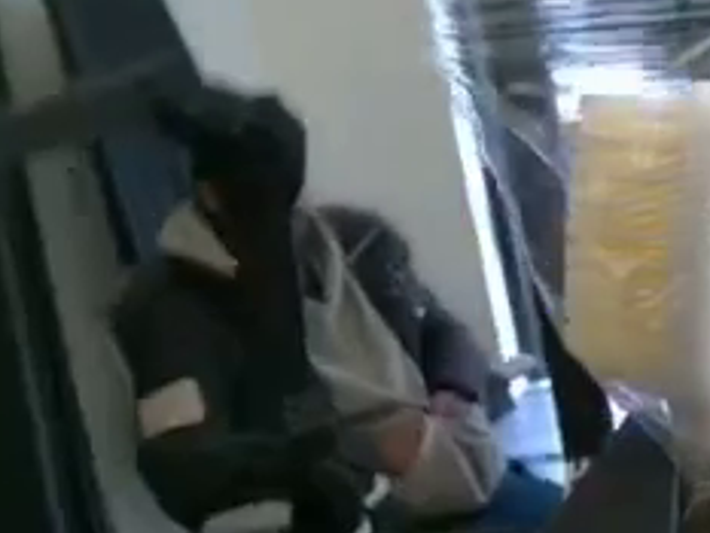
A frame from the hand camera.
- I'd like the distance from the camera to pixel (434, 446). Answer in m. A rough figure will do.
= 1.52
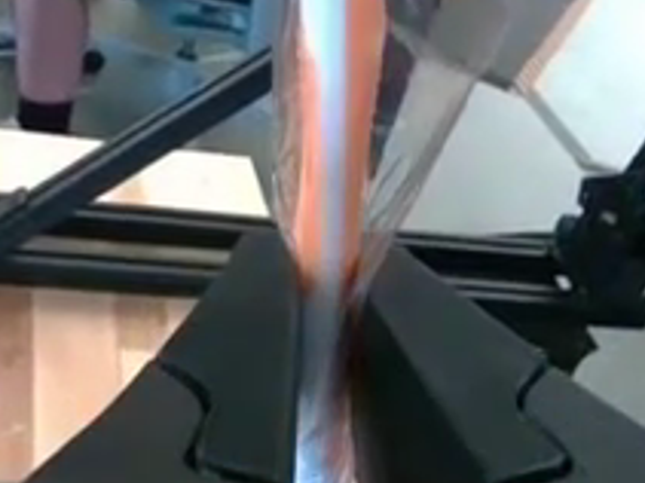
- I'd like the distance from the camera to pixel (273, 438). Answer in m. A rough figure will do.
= 0.07
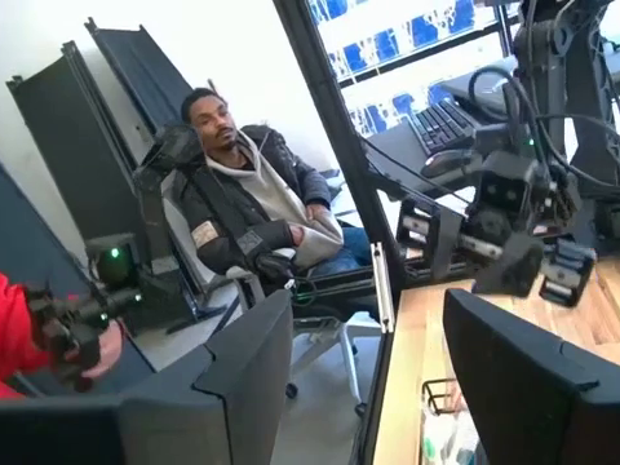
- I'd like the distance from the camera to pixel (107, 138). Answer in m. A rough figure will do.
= 2.48
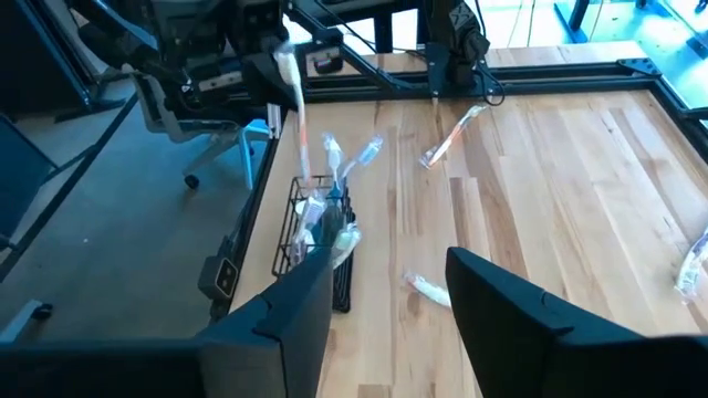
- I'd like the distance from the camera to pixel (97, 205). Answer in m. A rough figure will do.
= 1.81
